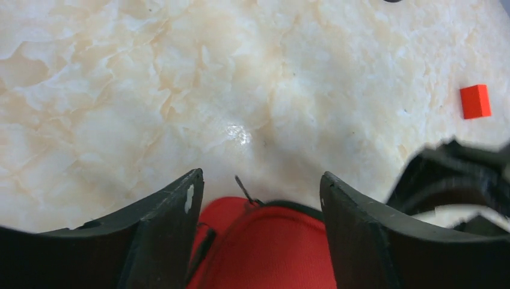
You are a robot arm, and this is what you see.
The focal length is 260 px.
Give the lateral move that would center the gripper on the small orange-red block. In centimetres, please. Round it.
right: 33
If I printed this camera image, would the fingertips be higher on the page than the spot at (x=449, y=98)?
no
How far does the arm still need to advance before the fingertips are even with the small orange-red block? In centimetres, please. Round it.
24
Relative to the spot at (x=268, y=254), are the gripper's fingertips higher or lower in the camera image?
higher
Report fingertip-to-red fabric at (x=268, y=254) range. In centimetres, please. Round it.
13
